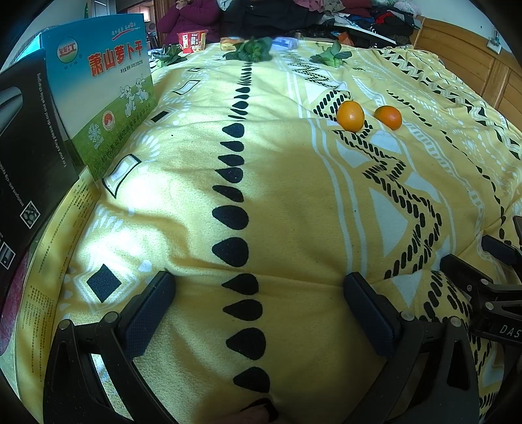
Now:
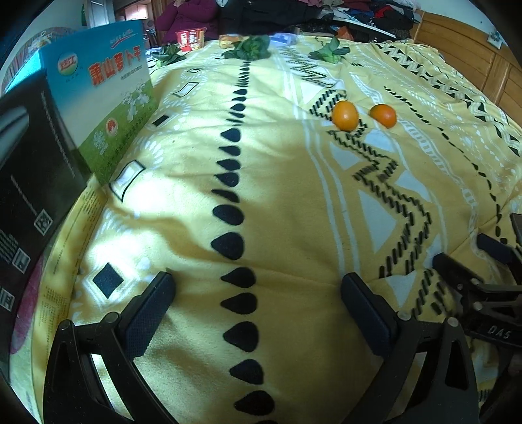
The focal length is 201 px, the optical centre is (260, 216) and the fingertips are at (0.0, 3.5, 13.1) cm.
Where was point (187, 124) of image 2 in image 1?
[187, 120]
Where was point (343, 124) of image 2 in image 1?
[349, 124]
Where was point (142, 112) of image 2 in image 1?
[141, 108]
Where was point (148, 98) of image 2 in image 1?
[147, 94]
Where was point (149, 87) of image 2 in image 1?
[149, 83]
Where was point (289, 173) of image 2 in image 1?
[296, 170]
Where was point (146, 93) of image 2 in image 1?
[146, 89]
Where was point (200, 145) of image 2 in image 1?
[200, 139]
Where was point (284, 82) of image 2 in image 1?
[288, 82]
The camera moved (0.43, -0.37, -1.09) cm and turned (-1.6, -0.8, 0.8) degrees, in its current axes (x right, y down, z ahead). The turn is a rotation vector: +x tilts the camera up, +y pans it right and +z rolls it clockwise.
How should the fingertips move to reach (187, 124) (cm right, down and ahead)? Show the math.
Match in image 1: (187, 120)
Lens distortion: too large to triangulate
Estimated depth ~ 18.0 cm
Right of the camera ~ -7.5 cm
Down from the camera ~ -9.4 cm
Offset = (right, down, depth) - fingertips = (-7.5, -9.4, 18.0) - (0.0, 3.5, 13.1) = (-7.5, -12.9, 4.9) cm
Would closing now pinch that exact spot? no
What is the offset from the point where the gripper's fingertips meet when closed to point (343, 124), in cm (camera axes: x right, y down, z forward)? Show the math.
Match in image 1: (349, 124)
Lens distortion: too large to triangulate
Estimated depth ~ 19.0 cm
Right of the camera ~ 9.1 cm
Down from the camera ~ -10.2 cm
Offset = (right, down, depth) - fingertips = (9.1, -10.2, 19.0) - (0.0, 3.5, 13.1) = (9.1, -13.7, 5.9) cm
Would closing now pinch that exact spot? no
